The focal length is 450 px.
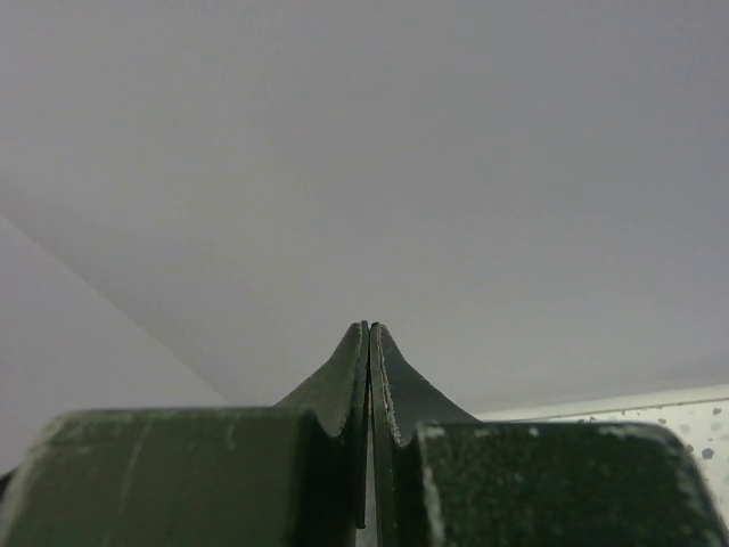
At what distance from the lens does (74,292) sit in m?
0.815

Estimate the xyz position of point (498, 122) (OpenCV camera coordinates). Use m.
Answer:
(0.126, -0.159, 0.449)

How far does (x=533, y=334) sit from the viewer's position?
0.648 m

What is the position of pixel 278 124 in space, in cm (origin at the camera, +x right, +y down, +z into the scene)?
(-10.8, -17.6, 50.6)

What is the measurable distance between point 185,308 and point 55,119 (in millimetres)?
355

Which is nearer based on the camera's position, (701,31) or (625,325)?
(701,31)

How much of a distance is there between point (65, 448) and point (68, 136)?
70.5 centimetres

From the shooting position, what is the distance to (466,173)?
49.6 centimetres

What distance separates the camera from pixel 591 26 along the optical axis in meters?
0.375

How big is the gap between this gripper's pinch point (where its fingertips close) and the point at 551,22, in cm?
36.6

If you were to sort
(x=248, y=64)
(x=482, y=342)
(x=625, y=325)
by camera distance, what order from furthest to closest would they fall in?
(x=482, y=342)
(x=625, y=325)
(x=248, y=64)

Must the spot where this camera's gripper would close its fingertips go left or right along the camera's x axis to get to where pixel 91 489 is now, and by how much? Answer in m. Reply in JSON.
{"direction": "left", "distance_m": 0.018}

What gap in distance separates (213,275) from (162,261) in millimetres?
89

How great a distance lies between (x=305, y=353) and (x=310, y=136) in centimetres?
43.2

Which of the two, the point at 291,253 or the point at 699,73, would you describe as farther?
the point at 291,253

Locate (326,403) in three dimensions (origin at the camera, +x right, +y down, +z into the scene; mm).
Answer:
(-9, 23, 83)

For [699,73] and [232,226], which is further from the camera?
[232,226]

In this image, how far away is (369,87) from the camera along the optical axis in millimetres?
453

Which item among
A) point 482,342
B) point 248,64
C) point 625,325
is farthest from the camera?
point 482,342

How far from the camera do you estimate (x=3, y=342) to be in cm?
71.0

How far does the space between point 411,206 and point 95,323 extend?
0.660m

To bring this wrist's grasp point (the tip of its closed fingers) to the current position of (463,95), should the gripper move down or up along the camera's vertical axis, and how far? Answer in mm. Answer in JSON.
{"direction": "up", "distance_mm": 200}

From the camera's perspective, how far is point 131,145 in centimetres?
57.4

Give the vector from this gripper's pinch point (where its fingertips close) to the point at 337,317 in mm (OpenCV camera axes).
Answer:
(-56, 41, 573)

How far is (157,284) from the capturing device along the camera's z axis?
0.773m

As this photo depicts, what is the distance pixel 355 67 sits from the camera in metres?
0.442

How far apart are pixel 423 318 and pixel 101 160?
1.648ft
